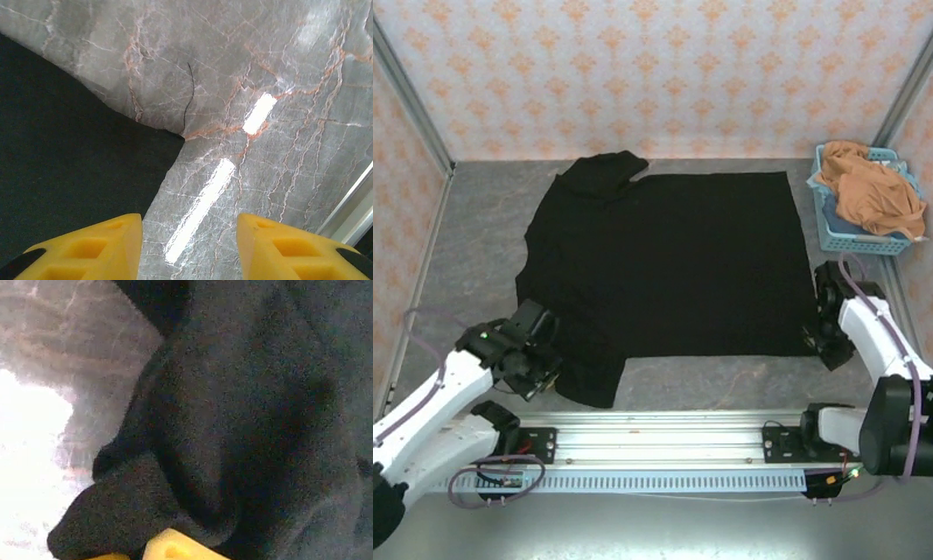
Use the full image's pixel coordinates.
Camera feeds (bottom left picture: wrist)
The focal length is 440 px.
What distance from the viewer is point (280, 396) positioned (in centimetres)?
13.4

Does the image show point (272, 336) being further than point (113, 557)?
Yes

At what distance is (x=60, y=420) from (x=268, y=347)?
65 millimetres

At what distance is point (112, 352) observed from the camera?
0.123 metres

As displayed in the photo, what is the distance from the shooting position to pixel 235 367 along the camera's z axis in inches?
4.90

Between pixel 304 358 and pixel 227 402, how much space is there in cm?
2.7

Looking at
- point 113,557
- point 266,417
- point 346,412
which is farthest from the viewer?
point 346,412

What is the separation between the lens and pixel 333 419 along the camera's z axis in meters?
0.136

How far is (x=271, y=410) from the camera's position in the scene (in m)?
0.135

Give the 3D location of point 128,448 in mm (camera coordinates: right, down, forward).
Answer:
(-15, 7, 115)

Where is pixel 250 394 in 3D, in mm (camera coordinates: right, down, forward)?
(18, -7, 131)

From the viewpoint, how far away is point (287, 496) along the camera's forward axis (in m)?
0.133

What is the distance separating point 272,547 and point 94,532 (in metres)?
0.066

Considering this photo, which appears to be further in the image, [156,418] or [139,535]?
[156,418]

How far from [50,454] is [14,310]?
47mm

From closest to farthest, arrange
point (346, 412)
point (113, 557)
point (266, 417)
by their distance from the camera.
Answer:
point (113, 557) < point (266, 417) < point (346, 412)

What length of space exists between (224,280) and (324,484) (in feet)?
0.218

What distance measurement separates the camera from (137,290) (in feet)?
0.378

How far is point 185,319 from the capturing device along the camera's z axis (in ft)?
0.365

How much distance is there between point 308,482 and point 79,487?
0.072 metres

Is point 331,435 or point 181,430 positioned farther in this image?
point 331,435

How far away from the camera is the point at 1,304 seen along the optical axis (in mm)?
107

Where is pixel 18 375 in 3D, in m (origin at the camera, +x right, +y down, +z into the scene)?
(-0.047, -0.013, 0.118)
